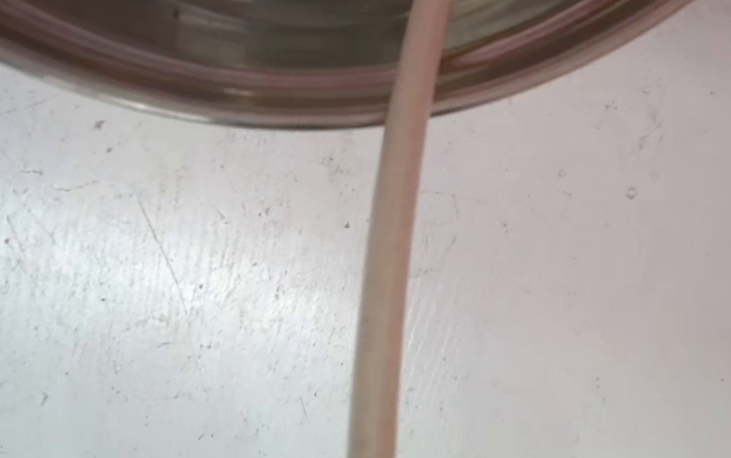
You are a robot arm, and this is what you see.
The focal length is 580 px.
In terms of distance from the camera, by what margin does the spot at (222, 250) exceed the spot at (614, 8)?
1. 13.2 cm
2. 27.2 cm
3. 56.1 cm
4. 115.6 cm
1.

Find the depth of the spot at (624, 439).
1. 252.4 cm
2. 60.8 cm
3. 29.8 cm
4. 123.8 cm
3.

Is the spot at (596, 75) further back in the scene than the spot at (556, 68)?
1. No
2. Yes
2.

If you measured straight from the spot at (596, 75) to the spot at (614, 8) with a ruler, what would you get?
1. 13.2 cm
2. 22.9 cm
1.

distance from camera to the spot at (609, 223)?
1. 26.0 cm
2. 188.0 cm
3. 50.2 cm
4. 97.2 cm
1.

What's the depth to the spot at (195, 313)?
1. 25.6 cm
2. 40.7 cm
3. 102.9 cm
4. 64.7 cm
1.

